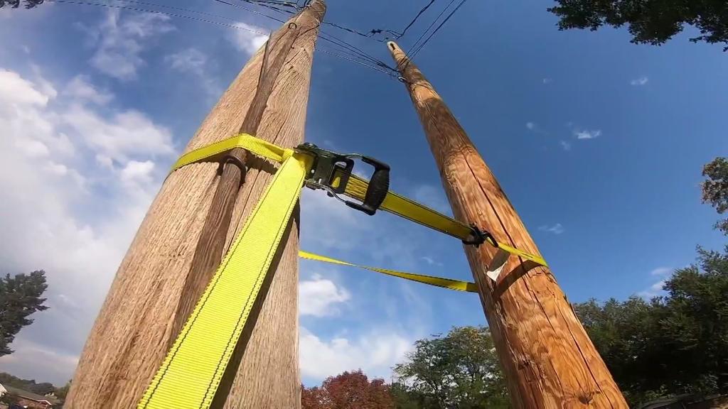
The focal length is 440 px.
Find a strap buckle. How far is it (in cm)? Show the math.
Pixel: (341, 174)
Endpoints: (296, 150), (386, 194)
Size in the image = √((386 − 296)² + (194 − 150)²) = 100 px
Physical size ≈ 19.0 cm
Distance = focal length × physical size ÷ size in the image = 440 × 19.0 ÷ 100 = 83.6 cm
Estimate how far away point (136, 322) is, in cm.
54.4
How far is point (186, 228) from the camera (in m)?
0.64
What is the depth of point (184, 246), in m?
0.62
